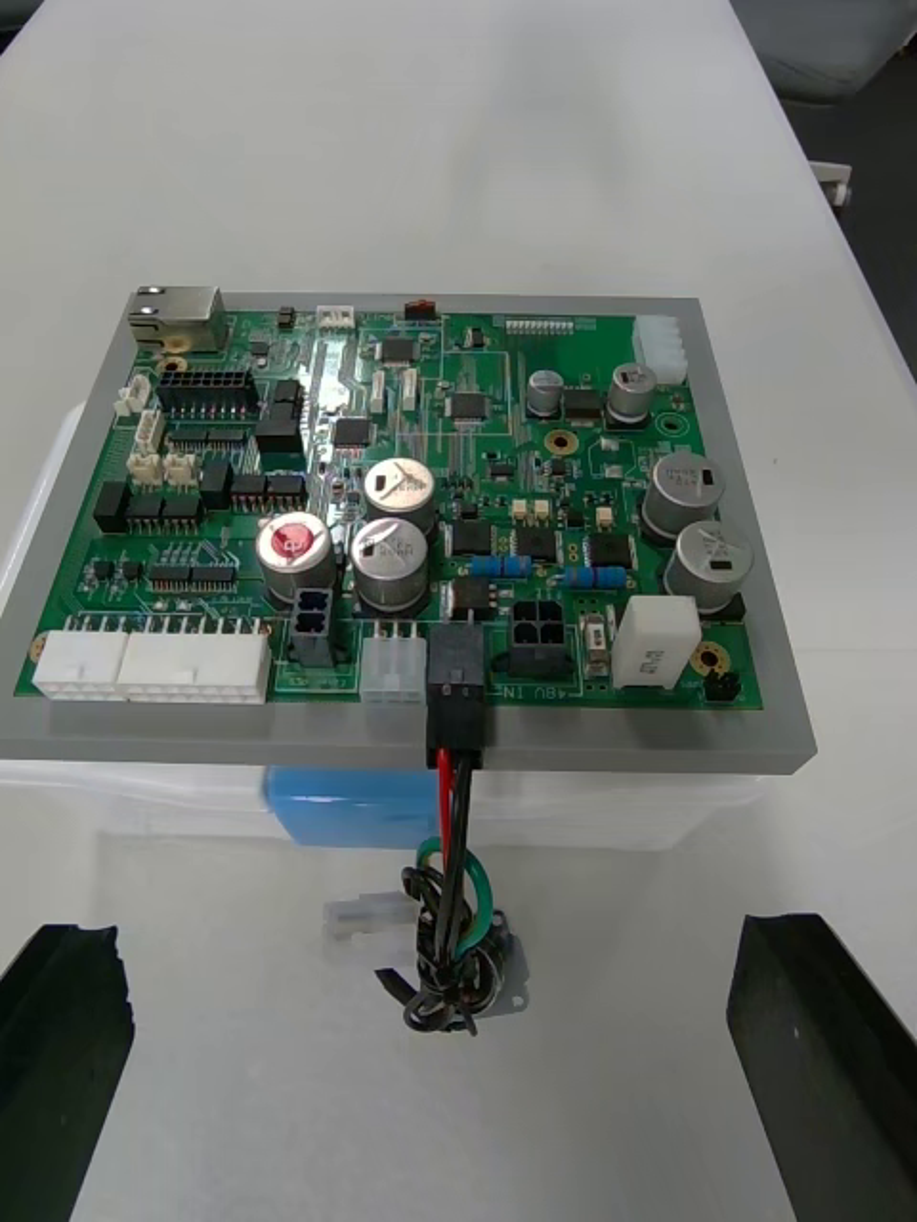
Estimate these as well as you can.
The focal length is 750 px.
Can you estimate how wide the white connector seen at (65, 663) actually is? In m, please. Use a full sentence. From the image, the width of the white connector seen at (65, 663) is estimated at 0.018 m.
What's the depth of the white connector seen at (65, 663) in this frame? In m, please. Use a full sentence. The image puts the white connector seen at (65, 663) at a depth of 0.164 m.
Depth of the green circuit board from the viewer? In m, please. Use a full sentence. The camera sees the green circuit board at a depth of 0.206 m.
